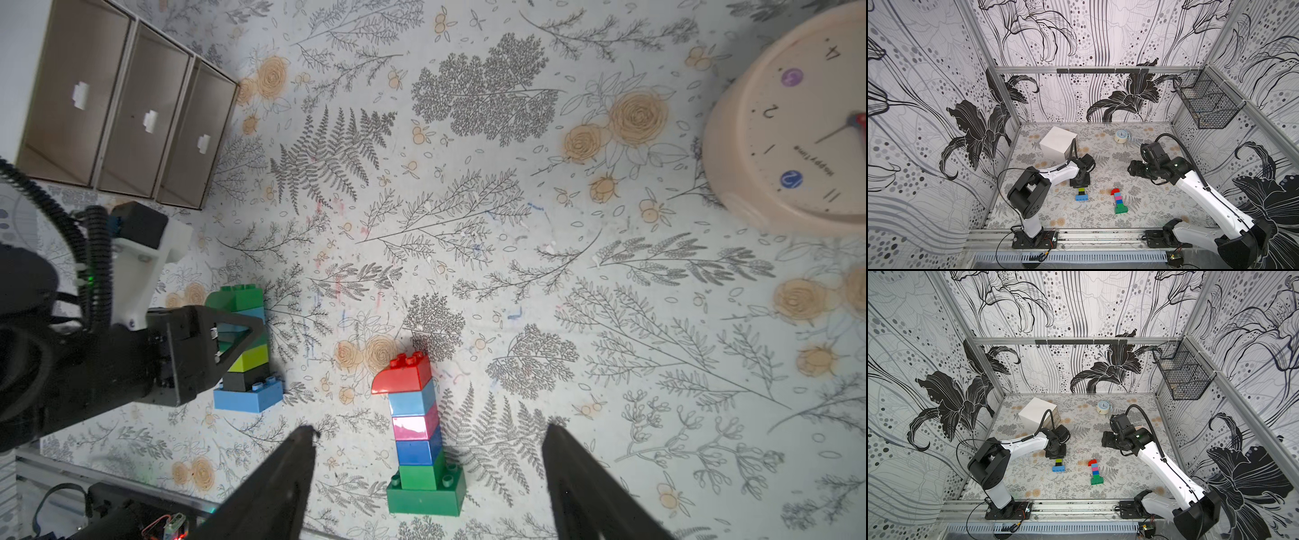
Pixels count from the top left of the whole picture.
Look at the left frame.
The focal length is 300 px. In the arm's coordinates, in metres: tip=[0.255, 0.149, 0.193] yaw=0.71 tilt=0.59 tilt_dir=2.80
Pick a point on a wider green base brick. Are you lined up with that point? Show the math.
Wider green base brick: at (425, 498)
Going straight down, the gripper lands at: (495, 339)
Offset right in the image: about -0.055 m
Offset up in the image: about -0.122 m
Image right, in the arm's axes = (cos(yaw), sin(yaw)) = (cos(0.71), sin(0.71)) = (0.758, 0.652)
Image up, in the arm's axes = (-sin(yaw), cos(yaw)) = (-0.652, 0.758)
Move = offset right * image right + offset up * image up = -0.055 * (0.758, 0.652) + (-0.122) * (-0.652, 0.758) = (0.038, -0.128) m
Target = tip + move = (0.255, 0.149) + (0.038, -0.128) = (0.293, 0.021) m
Length of the move = sqrt(0.038^2 + (-0.128)^2) = 0.134 m
Lined up (within 0.02 m)? 0.134 >= 0.02, so no
